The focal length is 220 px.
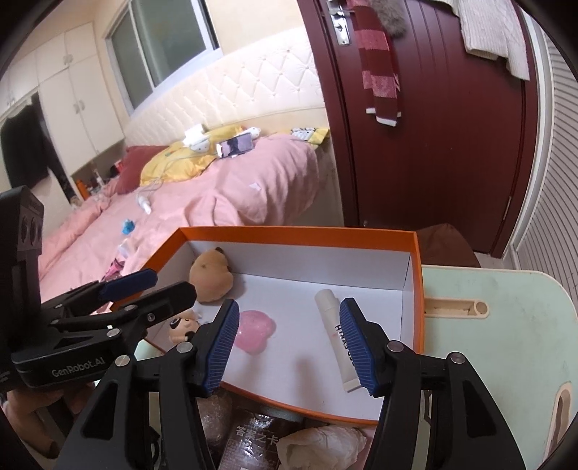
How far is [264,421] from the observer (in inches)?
4.21

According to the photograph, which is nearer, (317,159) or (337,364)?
(337,364)

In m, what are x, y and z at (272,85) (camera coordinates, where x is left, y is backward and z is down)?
(0.066, -0.708, -0.631)

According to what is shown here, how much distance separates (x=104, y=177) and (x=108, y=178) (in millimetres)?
48

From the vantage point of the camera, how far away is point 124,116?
1258 mm

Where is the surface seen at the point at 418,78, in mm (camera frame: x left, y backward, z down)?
(-403, -457, -521)

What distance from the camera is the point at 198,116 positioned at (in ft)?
3.17

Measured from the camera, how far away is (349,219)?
100.1cm

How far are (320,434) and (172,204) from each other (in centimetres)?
70.9

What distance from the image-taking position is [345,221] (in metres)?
1.02

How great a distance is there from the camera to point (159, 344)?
0.626 ft

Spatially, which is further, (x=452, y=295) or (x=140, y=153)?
(x=140, y=153)

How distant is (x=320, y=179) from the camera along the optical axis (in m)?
0.83

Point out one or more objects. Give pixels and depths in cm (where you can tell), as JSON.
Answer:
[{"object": "dark book", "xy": [253, 441]}, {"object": "white tube", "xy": [338, 336]}, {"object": "brown plush toy", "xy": [210, 277], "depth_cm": 21.3}, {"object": "pink heart-shaped case", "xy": [255, 331], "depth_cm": 17.9}, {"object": "orange box", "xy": [417, 289], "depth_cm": 11.9}]

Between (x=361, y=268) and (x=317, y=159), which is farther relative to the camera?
(x=317, y=159)

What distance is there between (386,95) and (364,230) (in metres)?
0.59

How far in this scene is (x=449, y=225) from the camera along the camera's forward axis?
1.877 ft

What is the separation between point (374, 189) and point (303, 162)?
354mm
